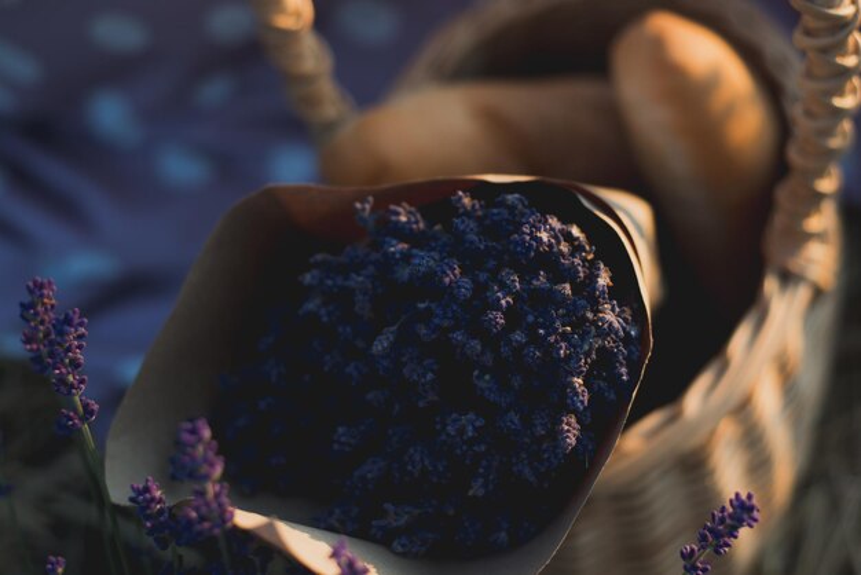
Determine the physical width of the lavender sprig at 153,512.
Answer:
My estimate is 14 millimeters.
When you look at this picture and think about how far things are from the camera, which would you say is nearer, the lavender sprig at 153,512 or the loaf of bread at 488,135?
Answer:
It looks like the lavender sprig is nearer.
